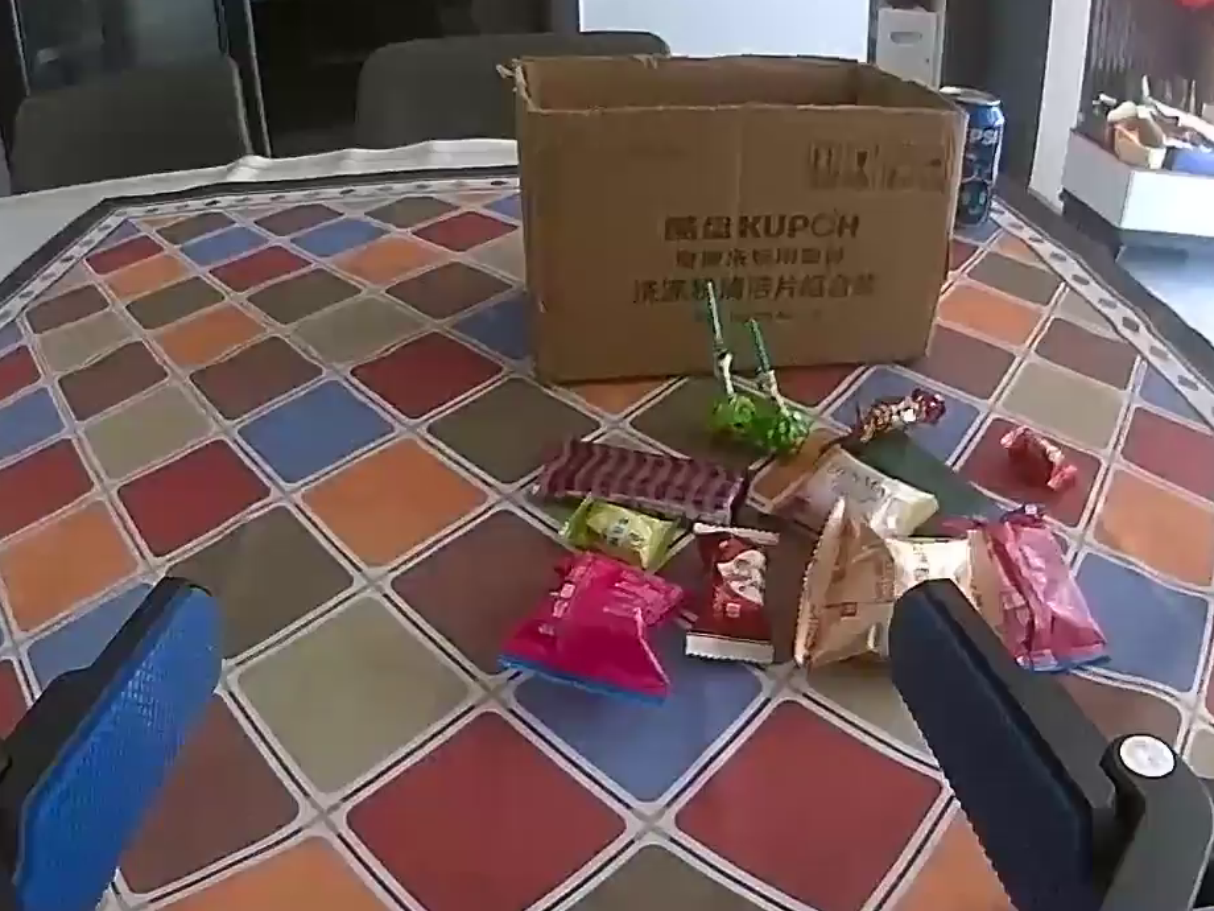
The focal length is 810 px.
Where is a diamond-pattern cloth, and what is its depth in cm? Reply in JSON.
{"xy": [283, 400], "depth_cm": 43.6}
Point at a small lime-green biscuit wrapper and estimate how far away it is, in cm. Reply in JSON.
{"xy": [619, 531], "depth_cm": 32.0}
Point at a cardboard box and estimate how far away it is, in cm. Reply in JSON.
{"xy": [796, 185], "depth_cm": 38.0}
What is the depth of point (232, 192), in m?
0.783
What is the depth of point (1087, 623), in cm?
25.7
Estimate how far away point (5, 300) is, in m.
0.588
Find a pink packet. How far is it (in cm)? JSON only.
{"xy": [590, 639], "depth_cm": 25.4}
